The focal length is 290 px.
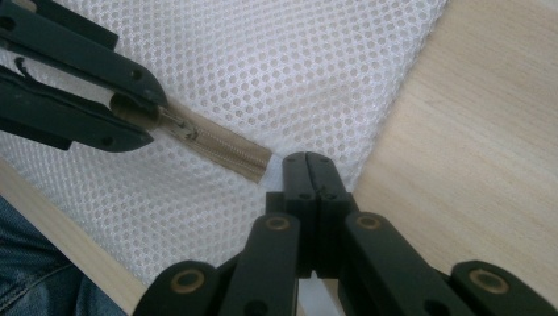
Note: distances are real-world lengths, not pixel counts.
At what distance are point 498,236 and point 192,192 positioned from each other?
116 mm

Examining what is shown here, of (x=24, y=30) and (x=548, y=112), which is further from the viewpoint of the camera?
(x=548, y=112)

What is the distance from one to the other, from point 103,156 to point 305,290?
99 millimetres

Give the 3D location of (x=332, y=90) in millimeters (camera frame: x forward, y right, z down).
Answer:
(108, 20, -25)

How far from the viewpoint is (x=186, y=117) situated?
0.116 meters

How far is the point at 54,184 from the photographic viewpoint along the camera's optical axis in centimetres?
12.9

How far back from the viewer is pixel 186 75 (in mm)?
118

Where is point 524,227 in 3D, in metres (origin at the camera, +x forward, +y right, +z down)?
(0.101, 0.088, 0.025)

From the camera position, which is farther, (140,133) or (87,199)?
(87,199)

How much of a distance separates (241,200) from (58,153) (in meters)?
0.088

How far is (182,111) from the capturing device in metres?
0.117

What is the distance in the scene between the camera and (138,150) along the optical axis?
0.387 feet

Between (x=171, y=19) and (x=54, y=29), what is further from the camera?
(x=171, y=19)

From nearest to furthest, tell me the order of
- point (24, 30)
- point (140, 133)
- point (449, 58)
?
point (24, 30) < point (140, 133) < point (449, 58)

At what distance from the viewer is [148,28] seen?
0.407 feet

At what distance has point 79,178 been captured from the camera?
4.92 inches

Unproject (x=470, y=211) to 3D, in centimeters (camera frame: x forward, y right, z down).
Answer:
(10.4, 7.1, 2.0)

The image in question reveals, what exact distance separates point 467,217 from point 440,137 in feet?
0.102

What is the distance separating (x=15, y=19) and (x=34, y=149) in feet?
0.289

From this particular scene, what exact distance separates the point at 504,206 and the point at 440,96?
46 millimetres

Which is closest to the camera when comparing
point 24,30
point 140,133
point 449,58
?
point 24,30

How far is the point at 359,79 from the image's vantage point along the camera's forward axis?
4.17 inches

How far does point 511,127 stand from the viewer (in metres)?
0.103
